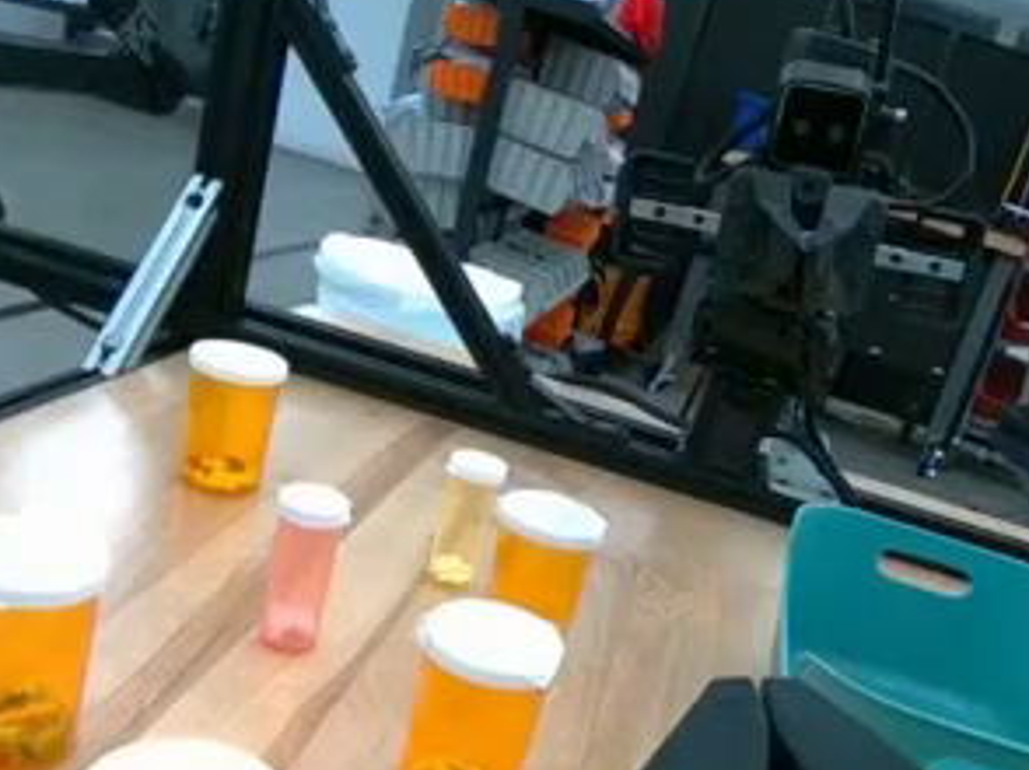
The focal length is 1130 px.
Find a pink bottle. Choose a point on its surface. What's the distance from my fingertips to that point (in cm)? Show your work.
Where the fingertips would meet: at (752, 719), depth ~ 10.9 cm
Pink bottle: at (313, 505), depth ~ 42.1 cm
Forward = object depth - fingertip depth = 42.1 - 10.9 = 31.2 cm
Right of the fingertips ~ -13.3 cm
Down from the fingertips ~ -2.6 cm
Total distance = sqrt(forward**2 + right**2 + down**2) = sqrt(31.2**2 + (-13.3)**2 + (-2.6)**2) = 34.0 cm
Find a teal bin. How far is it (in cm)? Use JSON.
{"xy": [953, 642], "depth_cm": 55.2}
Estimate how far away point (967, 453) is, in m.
4.087
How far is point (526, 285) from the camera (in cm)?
281.1
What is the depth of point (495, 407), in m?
0.755
